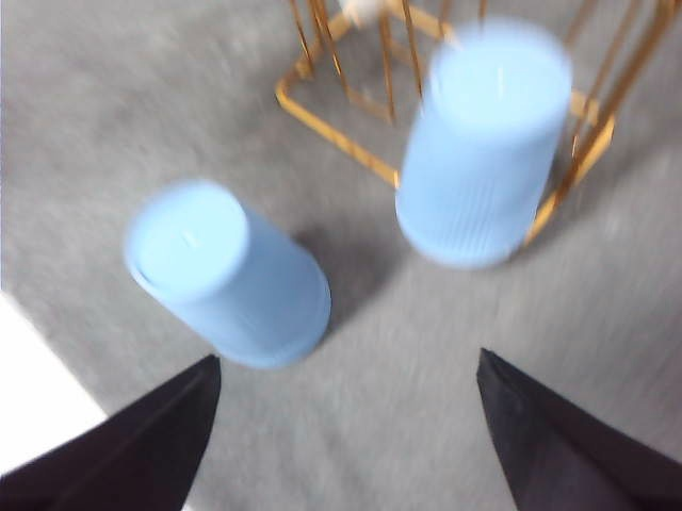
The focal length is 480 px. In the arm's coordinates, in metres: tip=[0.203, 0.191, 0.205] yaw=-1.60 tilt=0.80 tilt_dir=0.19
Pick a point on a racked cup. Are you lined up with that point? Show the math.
Racked cup: at (485, 139)
Spot straight below the gripper: (416, 422)
Error right in the image ≈ 0.044 m
Error up in the image ≈ 0.096 m
Image right, in the arm's axes = (cos(yaw), sin(yaw)) = (cos(-1.60), sin(-1.60)) = (-0.029, -1.000)
Image up, in the arm's axes = (-sin(yaw), cos(yaw)) = (1.000, -0.029)
Move = error right × image right + error up × image up = 0.044 × (-0.029, -1.000) + 0.096 × (1.000, -0.029) = (0.095, -0.047) m
New position = tip + move = (0.203, 0.191) + (0.095, -0.047) = (0.298, 0.144) m
Distance to move = √(0.095² + (-0.047)²) = 0.106 m
Lined up (within 0.02 m)? 0.106 ≥ 0.02, so no
